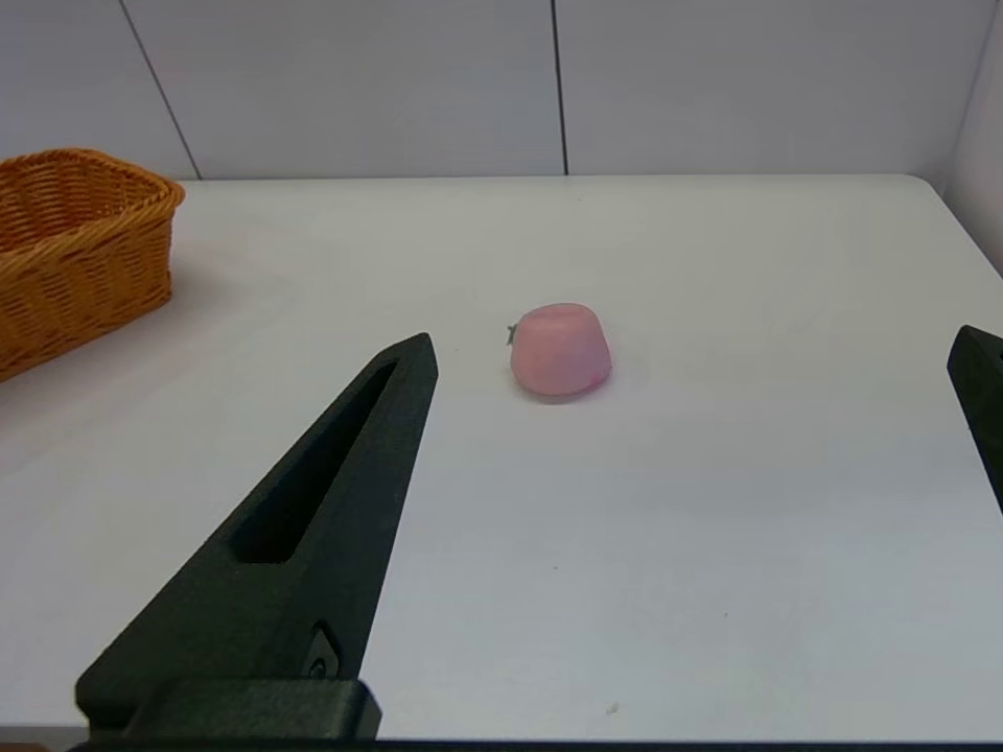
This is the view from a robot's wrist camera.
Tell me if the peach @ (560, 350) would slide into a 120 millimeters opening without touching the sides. Yes.
